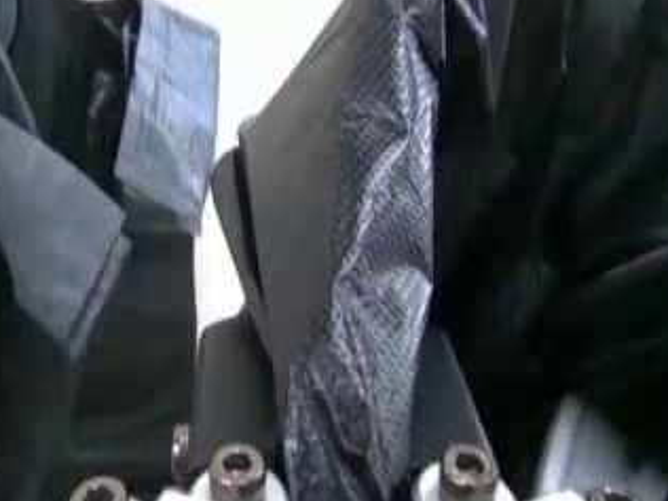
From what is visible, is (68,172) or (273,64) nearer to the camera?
(68,172)

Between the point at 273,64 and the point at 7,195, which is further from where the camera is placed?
the point at 273,64

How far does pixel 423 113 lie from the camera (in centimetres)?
12.0

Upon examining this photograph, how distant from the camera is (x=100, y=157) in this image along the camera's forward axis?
37.3 cm

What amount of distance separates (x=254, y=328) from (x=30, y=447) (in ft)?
0.84

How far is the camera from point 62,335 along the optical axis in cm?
33.3

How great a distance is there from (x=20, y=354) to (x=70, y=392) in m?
0.03

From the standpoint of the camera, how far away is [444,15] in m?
0.13

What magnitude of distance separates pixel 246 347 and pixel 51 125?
0.977ft

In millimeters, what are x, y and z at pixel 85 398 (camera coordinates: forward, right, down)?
(368, -139, 62)

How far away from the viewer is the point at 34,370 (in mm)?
328

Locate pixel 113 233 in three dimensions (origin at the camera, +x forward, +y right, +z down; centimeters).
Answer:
(33.4, -11.1, -0.6)

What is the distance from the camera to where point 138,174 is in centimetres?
37.1

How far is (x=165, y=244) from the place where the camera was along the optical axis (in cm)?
39.0

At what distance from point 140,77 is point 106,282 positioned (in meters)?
0.10

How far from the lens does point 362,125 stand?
0.12 meters

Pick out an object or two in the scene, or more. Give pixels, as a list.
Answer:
- garbage bag (358, 411)
